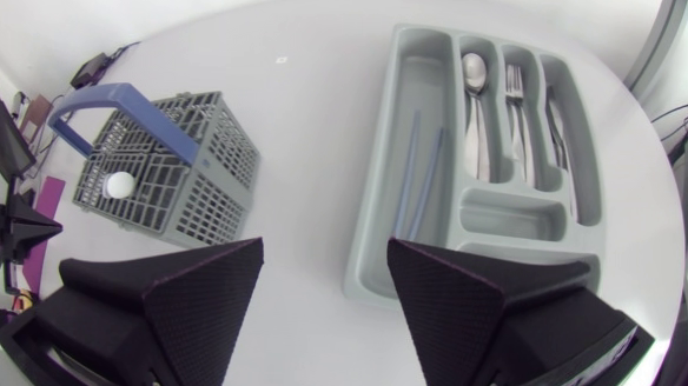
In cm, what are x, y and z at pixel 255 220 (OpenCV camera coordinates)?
(-10.3, 3.3, 29.9)

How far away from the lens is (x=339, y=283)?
25.9 cm

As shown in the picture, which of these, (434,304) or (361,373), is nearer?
(434,304)

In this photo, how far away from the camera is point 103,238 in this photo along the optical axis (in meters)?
0.323

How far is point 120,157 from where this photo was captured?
0.216 meters

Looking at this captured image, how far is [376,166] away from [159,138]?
0.622 ft

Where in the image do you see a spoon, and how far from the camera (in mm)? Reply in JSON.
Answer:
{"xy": [473, 106], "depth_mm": 304}

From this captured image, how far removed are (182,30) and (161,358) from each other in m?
0.862

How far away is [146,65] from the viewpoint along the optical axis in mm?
529

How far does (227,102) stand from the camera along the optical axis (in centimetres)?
39.0

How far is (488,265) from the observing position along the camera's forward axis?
6.5cm

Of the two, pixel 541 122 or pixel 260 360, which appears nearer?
pixel 260 360

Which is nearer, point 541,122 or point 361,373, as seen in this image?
point 361,373

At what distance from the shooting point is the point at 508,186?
8.81 inches

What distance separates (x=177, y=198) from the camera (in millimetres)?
183

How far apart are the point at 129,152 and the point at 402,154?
309 mm

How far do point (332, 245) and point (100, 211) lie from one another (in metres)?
0.256

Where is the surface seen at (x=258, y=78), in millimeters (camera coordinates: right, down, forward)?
(-141, -190, 401)
